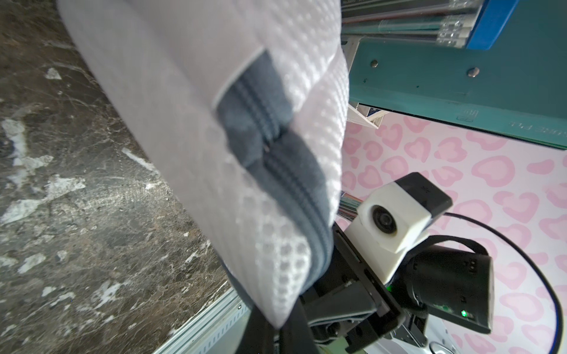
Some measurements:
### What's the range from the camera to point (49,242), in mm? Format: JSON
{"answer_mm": 149}

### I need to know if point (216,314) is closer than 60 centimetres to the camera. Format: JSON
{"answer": true}

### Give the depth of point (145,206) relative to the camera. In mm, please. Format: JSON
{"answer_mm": 197}

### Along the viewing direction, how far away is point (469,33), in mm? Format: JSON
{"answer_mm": 144}

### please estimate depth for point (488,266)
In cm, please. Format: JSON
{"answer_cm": 16.5}

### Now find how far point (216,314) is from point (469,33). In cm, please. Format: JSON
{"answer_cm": 49.4}

